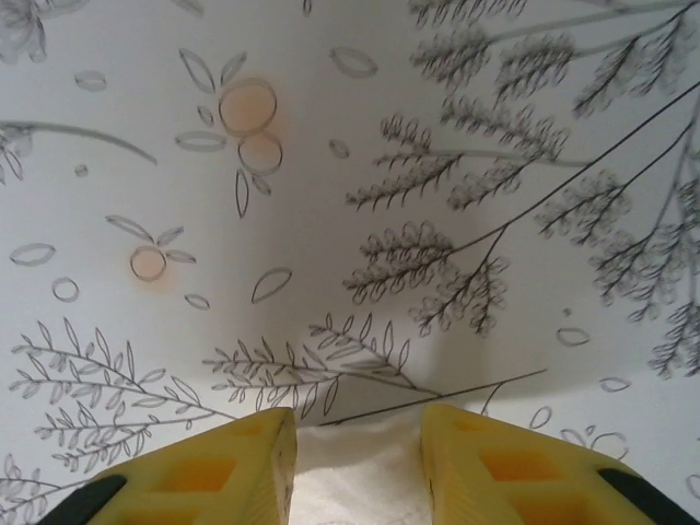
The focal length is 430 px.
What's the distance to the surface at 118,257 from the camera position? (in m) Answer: 0.099 m from the camera.
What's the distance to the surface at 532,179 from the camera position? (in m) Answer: 0.090 m from the camera.
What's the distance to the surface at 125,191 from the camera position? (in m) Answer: 0.096 m from the camera.
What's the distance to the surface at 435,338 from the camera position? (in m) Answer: 0.097 m from the camera.
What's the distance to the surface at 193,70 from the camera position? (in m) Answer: 0.091 m from the camera.
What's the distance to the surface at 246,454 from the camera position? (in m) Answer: 0.070 m from the camera.
